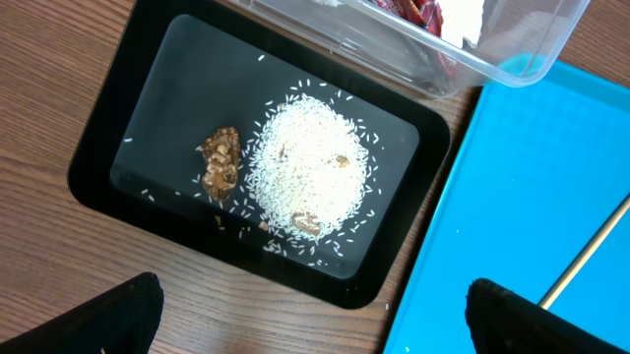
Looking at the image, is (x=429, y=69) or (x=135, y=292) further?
(x=429, y=69)

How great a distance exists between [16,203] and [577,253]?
54.7 cm

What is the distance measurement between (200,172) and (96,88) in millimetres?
113

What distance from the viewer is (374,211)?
0.31 metres

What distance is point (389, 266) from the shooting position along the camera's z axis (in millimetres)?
297

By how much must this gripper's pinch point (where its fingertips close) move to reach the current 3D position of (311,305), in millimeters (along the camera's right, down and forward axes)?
(-4, 93, 222)

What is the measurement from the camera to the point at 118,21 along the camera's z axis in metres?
0.27

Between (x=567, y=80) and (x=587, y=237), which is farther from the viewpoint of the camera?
(x=587, y=237)

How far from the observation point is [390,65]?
285 mm

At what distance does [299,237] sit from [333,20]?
19.6cm

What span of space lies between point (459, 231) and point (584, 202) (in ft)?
0.45

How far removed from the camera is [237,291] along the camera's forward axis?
1.013 ft

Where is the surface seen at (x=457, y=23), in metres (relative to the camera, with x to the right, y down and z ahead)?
(0.120, -0.131, 0.269)

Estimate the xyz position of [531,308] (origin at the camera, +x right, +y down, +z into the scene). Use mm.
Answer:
(49, 30, 73)

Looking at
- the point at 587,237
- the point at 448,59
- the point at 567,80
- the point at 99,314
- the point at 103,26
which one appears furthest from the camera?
the point at 587,237

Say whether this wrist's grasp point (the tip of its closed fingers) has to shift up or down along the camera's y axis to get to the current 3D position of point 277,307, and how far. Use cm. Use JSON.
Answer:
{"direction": "down", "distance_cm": 9.4}

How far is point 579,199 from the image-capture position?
326 millimetres

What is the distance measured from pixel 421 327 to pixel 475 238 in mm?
108

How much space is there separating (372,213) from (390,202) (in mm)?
21

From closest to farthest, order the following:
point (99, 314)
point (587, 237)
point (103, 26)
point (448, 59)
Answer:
point (99, 314) < point (448, 59) < point (103, 26) < point (587, 237)

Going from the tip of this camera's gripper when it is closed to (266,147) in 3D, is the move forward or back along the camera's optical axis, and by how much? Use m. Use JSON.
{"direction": "forward", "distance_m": 0.193}

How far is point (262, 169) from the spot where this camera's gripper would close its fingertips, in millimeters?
205

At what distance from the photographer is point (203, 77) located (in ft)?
0.91

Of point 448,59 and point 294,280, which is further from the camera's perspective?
point 294,280

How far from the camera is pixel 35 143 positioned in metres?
0.28

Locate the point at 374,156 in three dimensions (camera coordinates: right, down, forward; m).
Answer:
(0.055, -0.020, 0.301)

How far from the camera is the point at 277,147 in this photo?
11.38 inches
